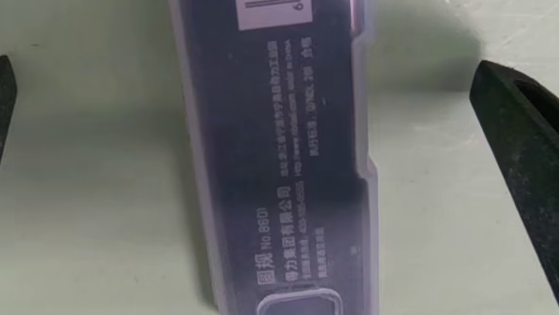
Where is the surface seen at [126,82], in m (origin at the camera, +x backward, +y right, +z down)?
(-0.122, -0.031, -0.015)

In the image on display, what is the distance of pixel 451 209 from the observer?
15.1 centimetres

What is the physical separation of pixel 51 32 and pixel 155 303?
72 mm

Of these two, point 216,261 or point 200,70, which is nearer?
point 200,70

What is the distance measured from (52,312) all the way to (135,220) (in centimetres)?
3.5

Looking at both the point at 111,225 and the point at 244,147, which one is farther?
the point at 111,225

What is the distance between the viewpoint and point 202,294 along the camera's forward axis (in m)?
0.15

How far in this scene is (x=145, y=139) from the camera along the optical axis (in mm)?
129

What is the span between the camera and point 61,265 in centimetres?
14.2

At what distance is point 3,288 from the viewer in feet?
0.47

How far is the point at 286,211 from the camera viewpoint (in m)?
0.13

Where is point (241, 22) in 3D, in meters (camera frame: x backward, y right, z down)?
(-0.106, -0.007, -0.024)

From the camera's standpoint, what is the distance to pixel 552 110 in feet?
0.36

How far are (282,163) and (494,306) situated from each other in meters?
0.08

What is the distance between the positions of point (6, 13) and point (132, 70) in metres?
0.03

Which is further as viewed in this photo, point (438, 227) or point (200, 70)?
point (438, 227)

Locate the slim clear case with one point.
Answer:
(267, 67)

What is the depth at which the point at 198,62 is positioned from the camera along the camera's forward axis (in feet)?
0.36
